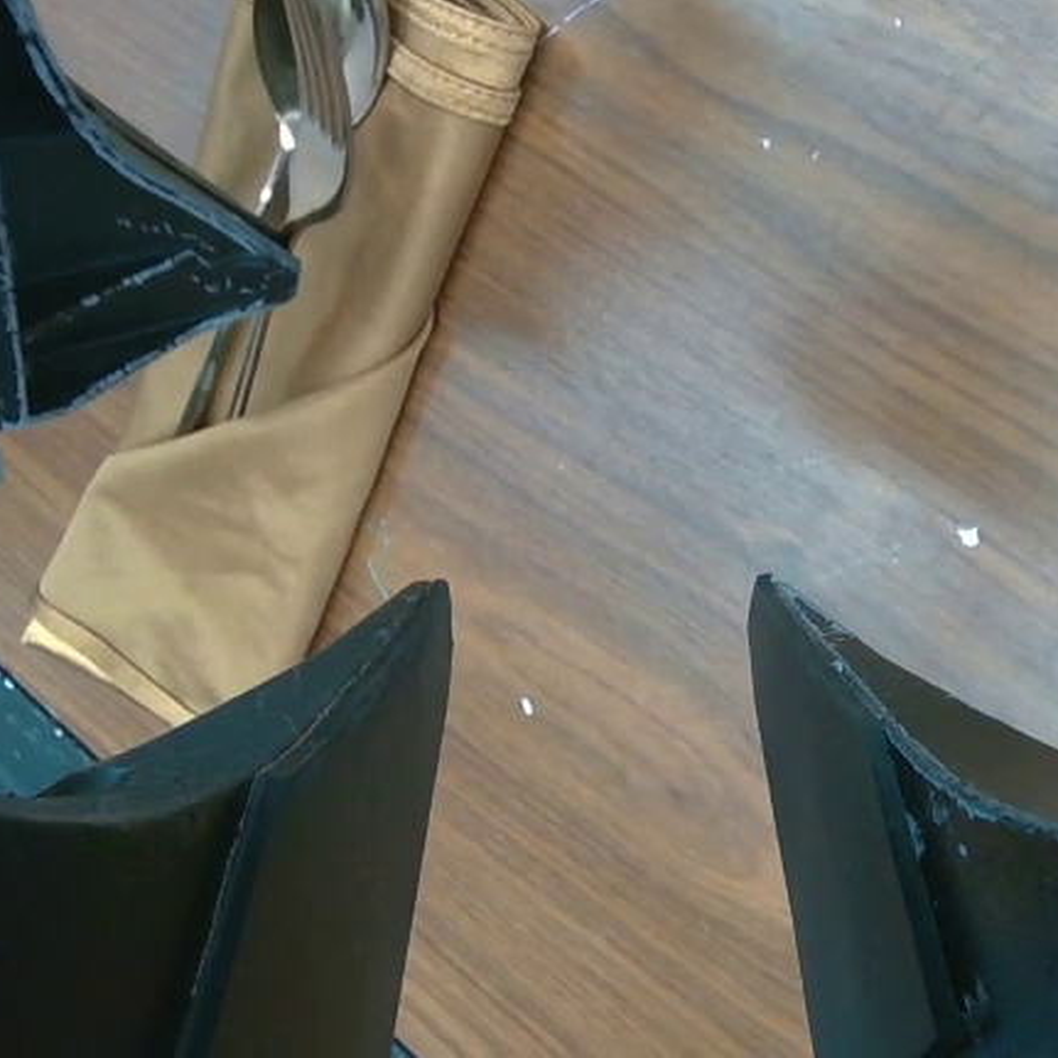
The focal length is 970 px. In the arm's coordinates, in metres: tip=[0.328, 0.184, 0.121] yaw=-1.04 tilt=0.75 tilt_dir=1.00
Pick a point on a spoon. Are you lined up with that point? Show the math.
Spoon: pixel (322, 20)
Going straight down, the gripper lands at: (769, 468)
Offset right in the image: about -0.108 m
Offset up in the image: about 0.110 m
Image right, in the arm's axes = (cos(yaw), sin(yaw)) = (cos(-1.04), sin(-1.04)) = (0.506, -0.862)
Image up, in the arm's axes = (-sin(yaw), cos(yaw)) = (0.862, 0.506)
Move = offset right * image right + offset up * image up = -0.108 * (0.506, -0.862) + 0.110 * (0.862, 0.506) = (0.040, 0.149) m
Target = tip + move = (0.328, 0.184) + (0.040, 0.149) = (0.368, 0.333) m
Distance to move = sqrt(0.040^2 + 0.149^2) = 0.154 m
Lined up (within 0.02 m)? 0.154 >= 0.02, so no
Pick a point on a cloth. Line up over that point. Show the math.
Cloth: pixel (207, 541)
Going straight down, the gripper lands at: (769, 468)
Offset right in the image: about -0.180 m
Offset up in the image: about -0.036 m
Image right, in the arm's axes = (cos(yaw), sin(yaw)) = (cos(-1.04), sin(-1.04)) = (0.506, -0.862)
Image up, in the arm's axes = (-sin(yaw), cos(yaw)) = (0.862, 0.506)
Move = offset right * image right + offset up * image up = -0.180 * (0.506, -0.862) + (-0.036) * (0.862, 0.506) = (-0.122, 0.137) m
Target = tip + move = (0.328, 0.184) + (-0.122, 0.137) = (0.206, 0.321) m
Distance to move = sqrt((-0.122)^2 + 0.137^2) = 0.183 m
Already lined up (within 0.02 m)? 0.183 >= 0.02, so no
